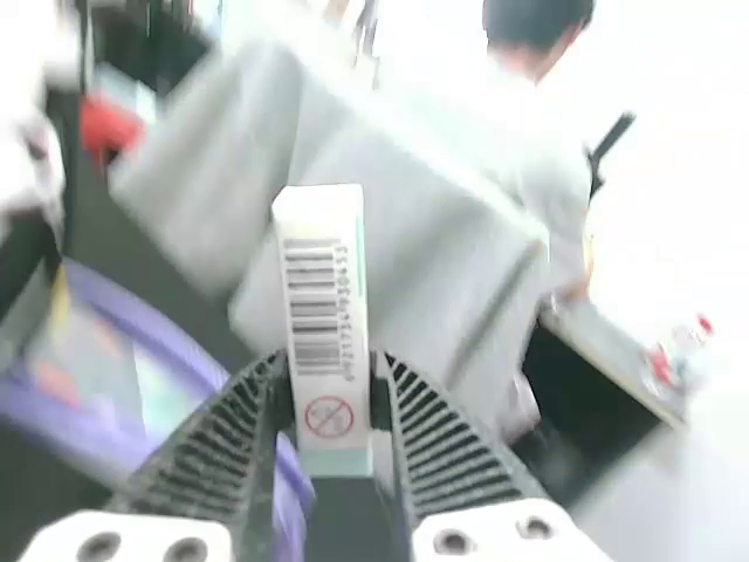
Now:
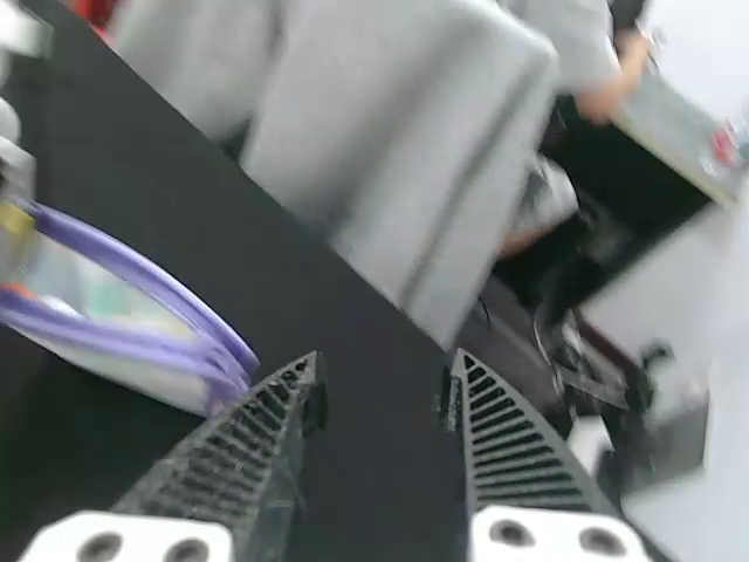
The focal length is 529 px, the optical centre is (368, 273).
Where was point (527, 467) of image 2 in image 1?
on the gripper
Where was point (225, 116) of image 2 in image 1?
[213, 272]
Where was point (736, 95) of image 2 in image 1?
[665, 324]
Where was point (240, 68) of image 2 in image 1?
[239, 228]
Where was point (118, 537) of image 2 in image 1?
on the gripper
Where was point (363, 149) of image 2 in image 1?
hidden
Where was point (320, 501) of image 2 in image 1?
out of view
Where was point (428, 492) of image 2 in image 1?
out of view
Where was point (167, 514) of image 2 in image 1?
on the gripper
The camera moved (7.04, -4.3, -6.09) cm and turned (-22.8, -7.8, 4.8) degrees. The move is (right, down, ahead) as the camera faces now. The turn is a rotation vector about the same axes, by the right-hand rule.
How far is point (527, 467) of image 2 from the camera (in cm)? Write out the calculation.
In image 1: it moves with the camera, so can't triangulate
Estimated depth ≈ 9.0 cm
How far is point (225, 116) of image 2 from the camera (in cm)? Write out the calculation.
In image 1: (213, 272)
Lens distortion: small
Without the rotation = (213, 272) rotated by (22.8, 7.8, -4.8) degrees = (272, 64)
Shift in y = 64 - 116 = -52 px
Pixels from centre = 64 - 273 = -209 px
Depth = (focal length · move down - pixels from centre · move ahead) / shift = (529 · (-4.3) - (-209) · (-6.09)) / (-52) = (-2274.7 - 1272.81) / (-52) = -3547.51 / (-52) = 68.2 cm
